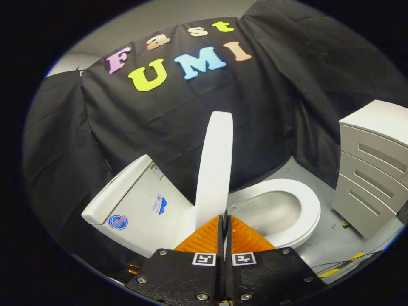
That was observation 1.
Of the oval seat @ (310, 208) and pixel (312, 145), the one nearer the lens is the oval seat @ (310, 208).
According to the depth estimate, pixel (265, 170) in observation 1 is one hundred thirteen centimetres from the camera.
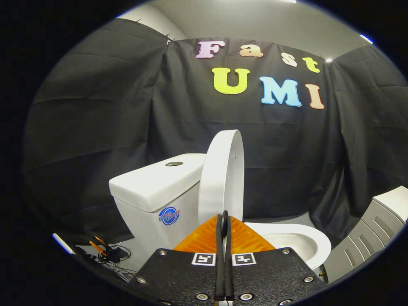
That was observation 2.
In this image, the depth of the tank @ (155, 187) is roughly eighteen centimetres.
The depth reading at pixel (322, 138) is eighty-nine centimetres.
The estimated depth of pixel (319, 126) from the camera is eighty-nine centimetres.
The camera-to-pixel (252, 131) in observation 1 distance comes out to one hundred four centimetres.
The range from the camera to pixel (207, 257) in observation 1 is six centimetres.
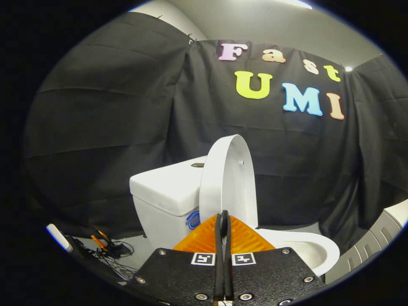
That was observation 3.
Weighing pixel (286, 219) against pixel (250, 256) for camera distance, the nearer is pixel (250, 256).
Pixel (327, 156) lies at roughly eighty centimetres from the camera.
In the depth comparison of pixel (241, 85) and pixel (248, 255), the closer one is pixel (248, 255).
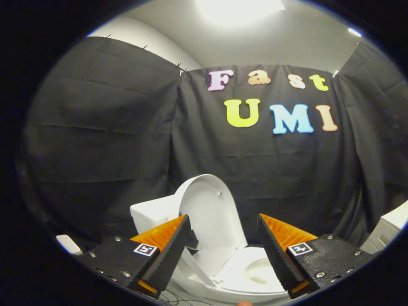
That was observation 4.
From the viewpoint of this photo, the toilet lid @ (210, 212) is forty-three centimetres away.
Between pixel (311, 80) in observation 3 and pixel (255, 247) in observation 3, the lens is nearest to pixel (255, 247) in observation 3.
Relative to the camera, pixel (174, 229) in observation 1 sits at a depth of thirty-six centimetres.
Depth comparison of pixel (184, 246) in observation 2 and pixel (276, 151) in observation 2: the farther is pixel (276, 151) in observation 2.
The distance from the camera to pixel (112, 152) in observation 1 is ninety-four centimetres.
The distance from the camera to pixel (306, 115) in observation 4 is ninety-five centimetres.
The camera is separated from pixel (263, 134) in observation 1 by one hundred six centimetres.
